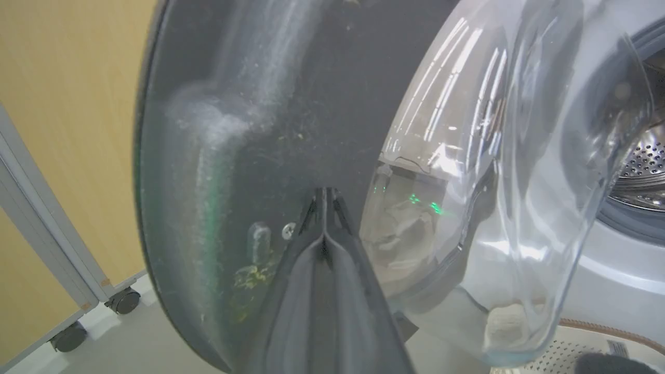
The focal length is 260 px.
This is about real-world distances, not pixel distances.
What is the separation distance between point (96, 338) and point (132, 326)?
0.088m

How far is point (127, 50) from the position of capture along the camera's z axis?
479 mm

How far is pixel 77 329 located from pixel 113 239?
256 mm

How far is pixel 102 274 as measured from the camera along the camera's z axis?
0.596 metres

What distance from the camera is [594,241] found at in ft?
1.326

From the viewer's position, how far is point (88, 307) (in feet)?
1.959

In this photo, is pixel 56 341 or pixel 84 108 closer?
pixel 84 108

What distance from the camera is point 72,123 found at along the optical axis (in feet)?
1.476

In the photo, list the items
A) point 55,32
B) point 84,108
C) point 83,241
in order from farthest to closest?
1. point 83,241
2. point 84,108
3. point 55,32

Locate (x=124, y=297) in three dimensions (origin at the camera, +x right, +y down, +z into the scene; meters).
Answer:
(-0.550, 0.316, 0.660)

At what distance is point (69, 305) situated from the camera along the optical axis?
55.6cm

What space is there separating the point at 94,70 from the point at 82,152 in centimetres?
15.9

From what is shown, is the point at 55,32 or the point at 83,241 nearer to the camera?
the point at 55,32

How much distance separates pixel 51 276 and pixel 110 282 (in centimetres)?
13.5

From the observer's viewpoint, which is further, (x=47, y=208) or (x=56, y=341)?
(x=56, y=341)

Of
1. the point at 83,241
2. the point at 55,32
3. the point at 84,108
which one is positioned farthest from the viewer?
the point at 83,241

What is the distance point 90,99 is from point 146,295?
0.551 meters

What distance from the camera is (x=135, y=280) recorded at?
2.234ft

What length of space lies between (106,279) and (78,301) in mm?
70

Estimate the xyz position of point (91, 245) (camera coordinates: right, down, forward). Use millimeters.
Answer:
(-540, 149, 552)

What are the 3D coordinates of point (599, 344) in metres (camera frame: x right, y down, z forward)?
(0.463, 0.282, 0.397)

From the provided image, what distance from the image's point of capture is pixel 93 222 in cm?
53.9

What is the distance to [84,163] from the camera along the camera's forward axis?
0.489m
